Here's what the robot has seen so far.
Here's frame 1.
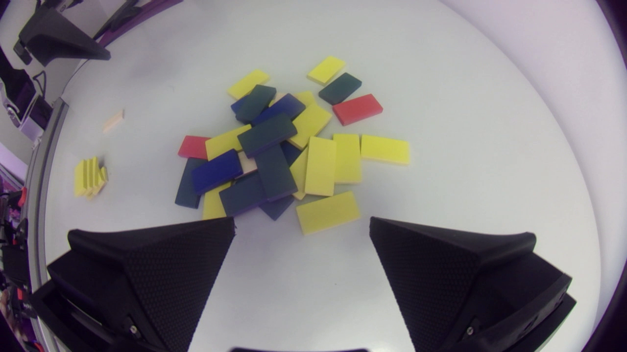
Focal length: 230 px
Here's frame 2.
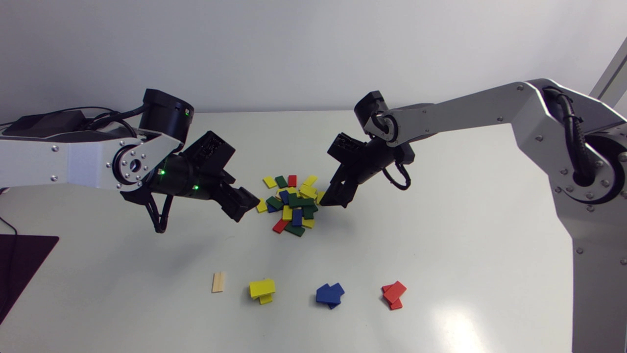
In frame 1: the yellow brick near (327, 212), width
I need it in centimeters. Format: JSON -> {"answer_cm": 2}
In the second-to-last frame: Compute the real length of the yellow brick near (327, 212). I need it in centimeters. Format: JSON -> {"answer_cm": 4}
